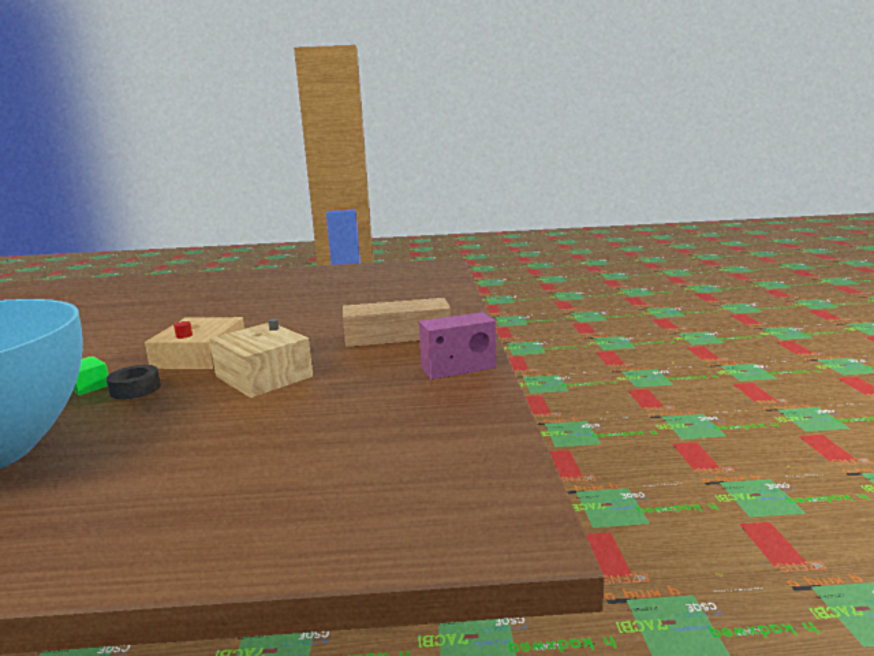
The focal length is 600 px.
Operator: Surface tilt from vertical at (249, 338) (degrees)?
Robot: 88 degrees
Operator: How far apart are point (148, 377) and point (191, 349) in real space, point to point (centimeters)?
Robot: 7 cm
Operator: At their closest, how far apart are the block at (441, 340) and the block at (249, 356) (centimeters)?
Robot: 12 cm
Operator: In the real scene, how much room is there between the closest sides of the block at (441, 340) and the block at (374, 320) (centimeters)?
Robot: 8 cm
